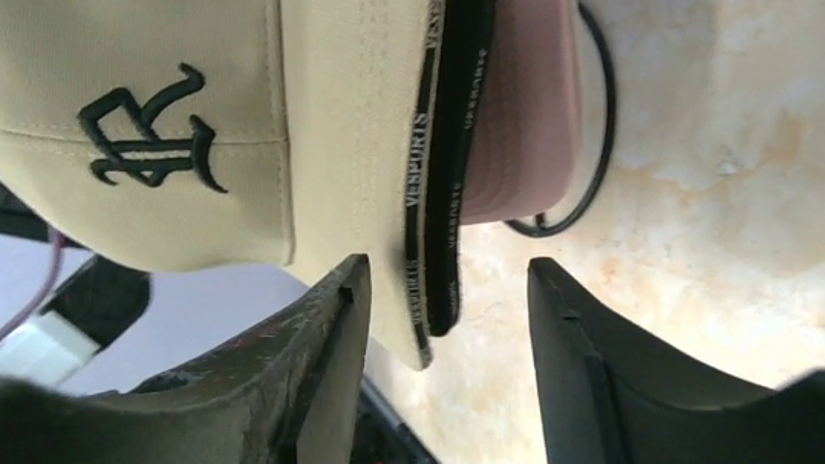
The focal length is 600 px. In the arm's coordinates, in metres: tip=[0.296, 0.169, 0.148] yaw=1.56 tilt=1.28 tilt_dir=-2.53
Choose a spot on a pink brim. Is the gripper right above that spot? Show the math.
Pink brim: at (521, 25)
Where the gripper would land: (451, 264)
Gap right in the image ≈ -0.012 m (measured parallel to the ground, though from here the point appears right of the landing spot)
Gap up in the image ≈ 0.067 m
Image right, in the arm's axes = (cos(yaw), sin(yaw)) = (cos(1.56), sin(1.56)) = (0.011, 1.000)
Image up, in the arm's axes = (-sin(yaw), cos(yaw)) = (-1.000, 0.011)
Move = gap right · image right + gap up · image up = -0.012 · (0.011, 1.000) + 0.067 · (-1.000, 0.011) = (-0.067, -0.011) m
Goal = tip + move = (0.296, 0.169) + (-0.067, -0.011) = (0.229, 0.158) m
Length of the move = √((-0.067)² + (-0.011)²) = 0.068 m
Lined up (within 0.02 m)? 0.068 ≥ 0.02, so no
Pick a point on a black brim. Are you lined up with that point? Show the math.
Black brim: at (463, 118)
Where the gripper would land: (451, 264)
Gap right in the image ≈ -0.001 m
Gap up in the image ≈ 0.037 m
Image right, in the arm's axes = (cos(yaw), sin(yaw)) = (cos(1.56), sin(1.56)) = (0.011, 1.000)
Image up, in the arm's axes = (-sin(yaw), cos(yaw)) = (-1.000, 0.011)
Move = gap right · image right + gap up · image up = -0.001 · (0.011, 1.000) + 0.037 · (-1.000, 0.011) = (-0.037, -0.001) m
Goal = tip + move = (0.296, 0.169) + (-0.037, -0.001) = (0.259, 0.168) m
Length of the move = √((-0.037)² + (-0.001)²) = 0.037 m
Lined up (within 0.02 m)? 0.037 ≥ 0.02, so no
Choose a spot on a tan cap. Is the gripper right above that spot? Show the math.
Tan cap: at (161, 39)
Where the gripper would land: (451, 264)
Gap right in the image ≈ -0.079 m
Gap up in the image ≈ 0.066 m
Image right, in the arm's axes = (cos(yaw), sin(yaw)) = (cos(1.56), sin(1.56)) = (0.011, 1.000)
Image up, in the arm's axes = (-sin(yaw), cos(yaw)) = (-1.000, 0.011)
Move = gap right · image right + gap up · image up = -0.079 · (0.011, 1.000) + 0.066 · (-1.000, 0.011) = (-0.067, -0.078) m
Goal = tip + move = (0.296, 0.169) + (-0.067, -0.078) = (0.229, 0.091) m
Length of the move = √((-0.067)² + (-0.078)²) = 0.103 m
Lined up (within 0.02 m)? 0.103 ≥ 0.02, so no
